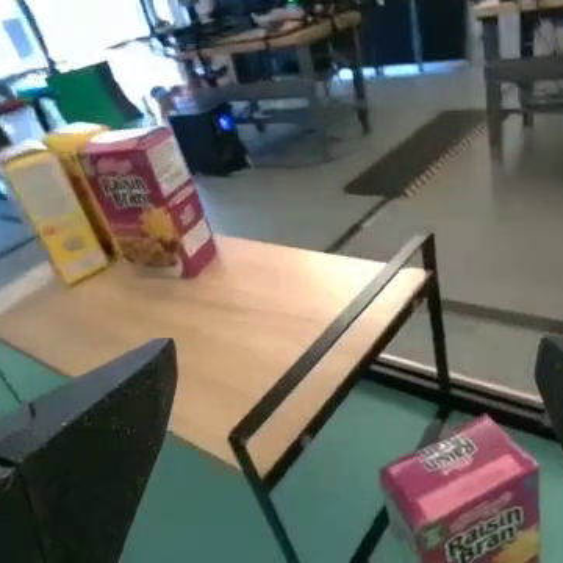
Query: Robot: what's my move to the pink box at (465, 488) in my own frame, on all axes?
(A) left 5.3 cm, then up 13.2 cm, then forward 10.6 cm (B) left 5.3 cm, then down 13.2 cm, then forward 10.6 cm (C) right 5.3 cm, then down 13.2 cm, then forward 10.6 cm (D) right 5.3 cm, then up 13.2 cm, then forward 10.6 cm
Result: C
